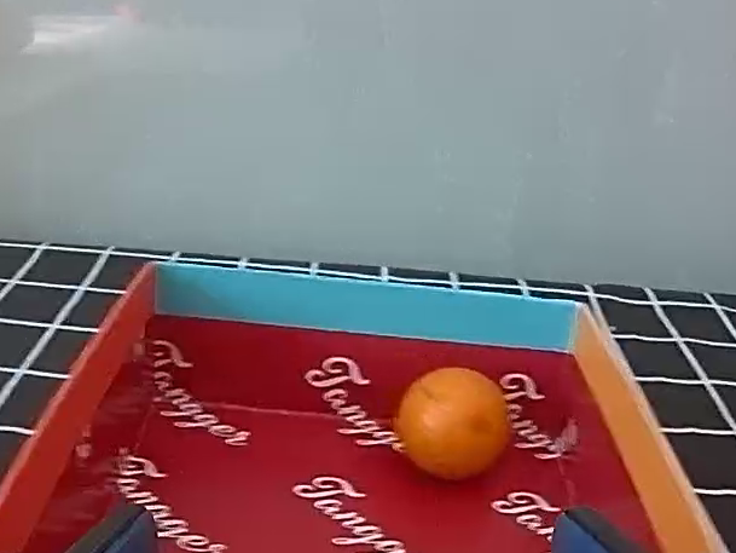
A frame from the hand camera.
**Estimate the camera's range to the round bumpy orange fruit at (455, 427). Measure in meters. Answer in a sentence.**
The round bumpy orange fruit at (455, 427) is at a depth of 0.302 meters.

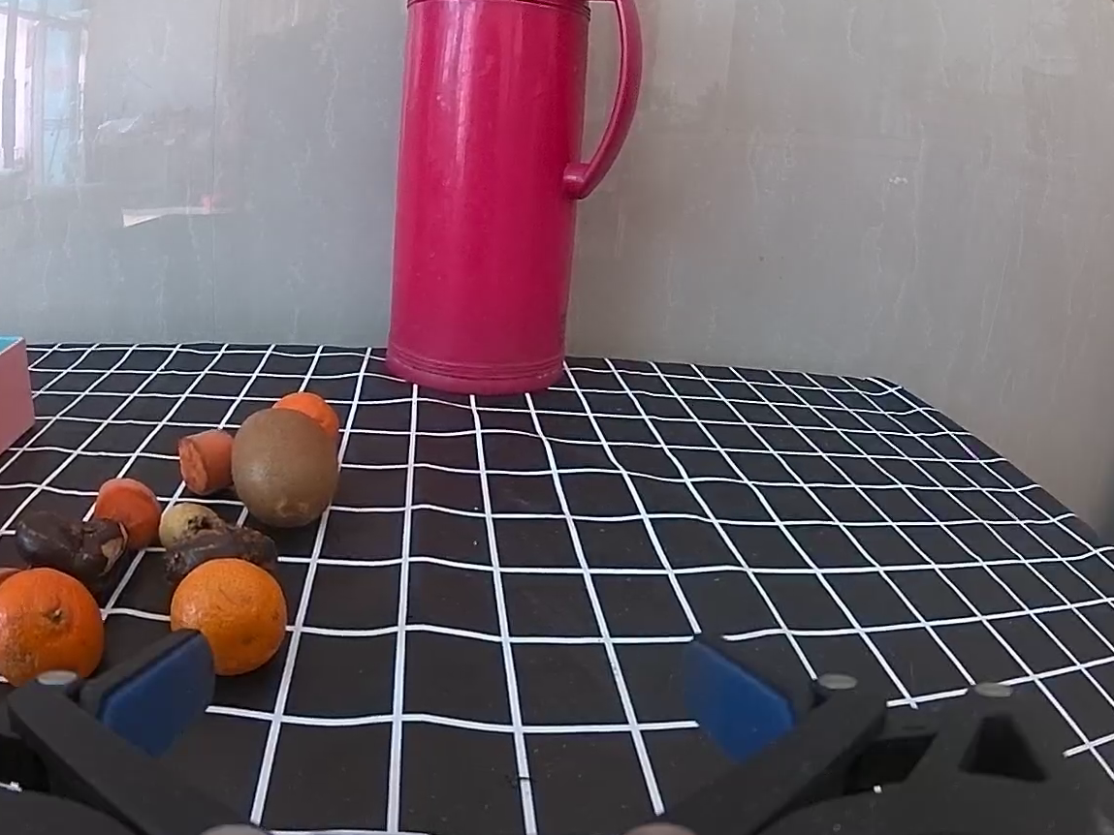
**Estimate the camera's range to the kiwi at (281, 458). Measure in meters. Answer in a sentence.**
The kiwi at (281, 458) is at a depth of 0.303 meters.

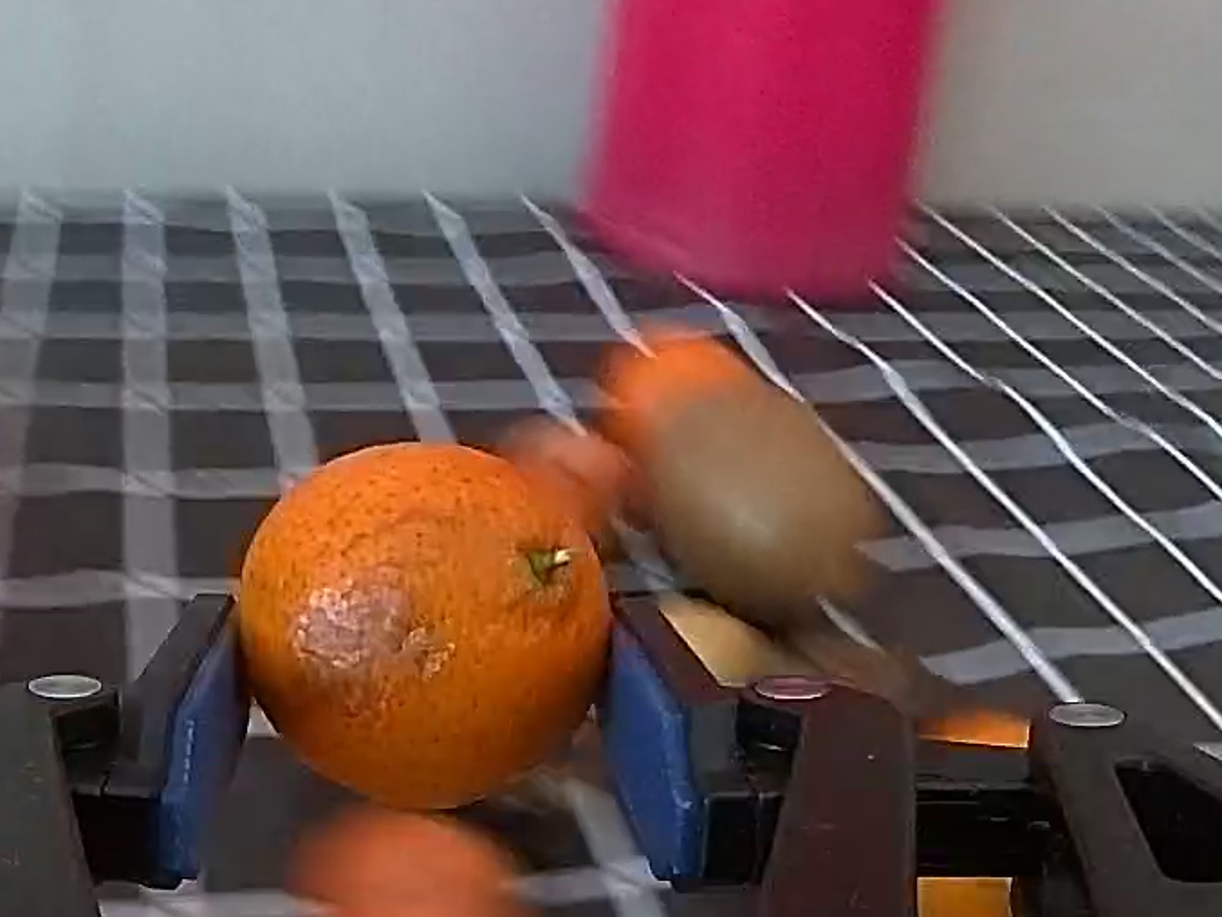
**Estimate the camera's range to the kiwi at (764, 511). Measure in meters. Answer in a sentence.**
The kiwi at (764, 511) is at a depth of 0.278 meters.

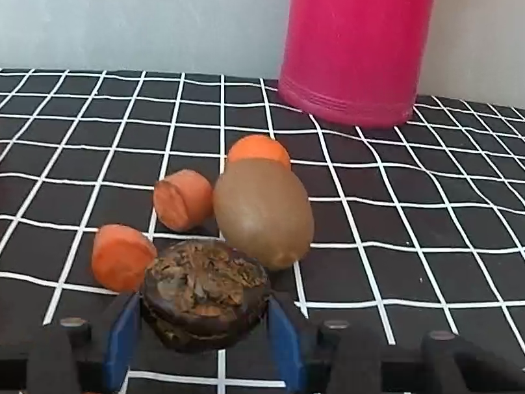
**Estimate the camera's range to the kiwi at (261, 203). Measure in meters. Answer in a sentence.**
The kiwi at (261, 203) is at a depth of 0.226 meters.

